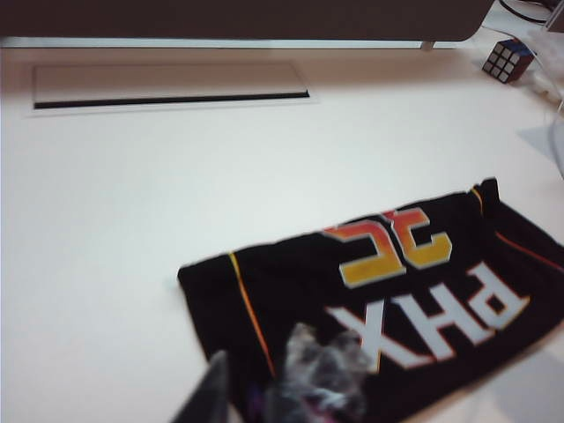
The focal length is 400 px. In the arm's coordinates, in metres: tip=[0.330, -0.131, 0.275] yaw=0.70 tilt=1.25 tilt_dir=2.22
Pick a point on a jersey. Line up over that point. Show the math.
Jersey: pixel (388, 292)
Going straight down, the gripper lands: below the image
Error right in the image ≈ 0.150 m
Error up in the image ≈ 0.182 m
Image right, in the arm's axes = (cos(yaw), sin(yaw)) = (cos(0.70), sin(0.70)) = (0.765, 0.644)
Image up, in the arm's axes = (-sin(yaw), cos(yaw)) = (-0.644, 0.765)
Move = error right · image right + error up · image up = 0.150 · (0.765, 0.644) + 0.182 · (-0.644, 0.765) = (-0.002, 0.236) m
Target = tip + move = (0.330, -0.131) + (-0.002, 0.236) = (0.328, 0.105) m
Length of the move = √((-0.002)² + 0.236²) = 0.236 m
Lined up before moving (within 0.02 m)? 0.236 ≥ 0.02, so no
